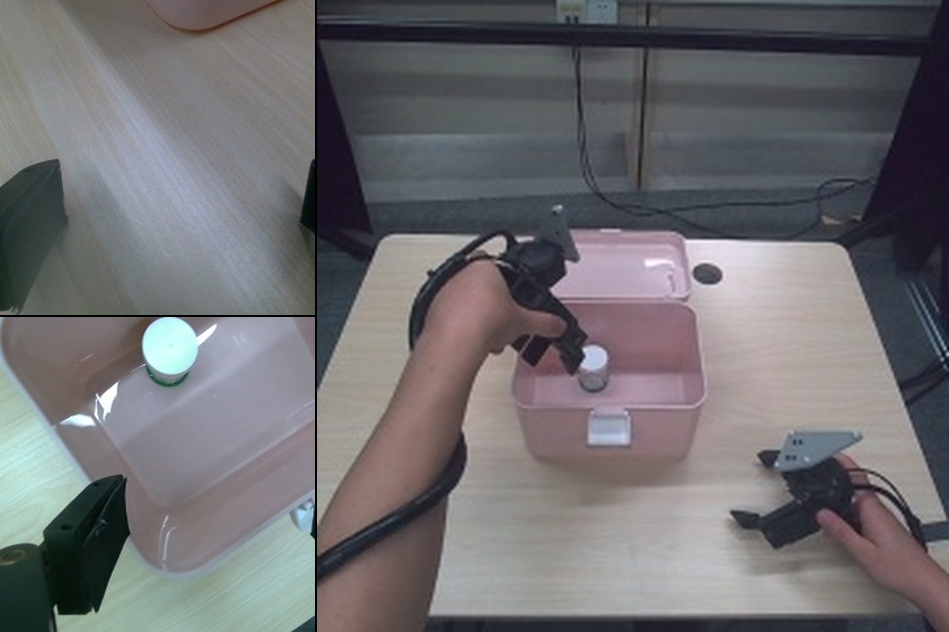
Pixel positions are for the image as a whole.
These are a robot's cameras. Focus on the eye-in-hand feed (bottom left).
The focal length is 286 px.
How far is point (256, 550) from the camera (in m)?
0.290
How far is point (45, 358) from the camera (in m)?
0.174
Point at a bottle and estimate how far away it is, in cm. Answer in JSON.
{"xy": [170, 350], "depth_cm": 20.3}
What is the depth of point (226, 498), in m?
0.229
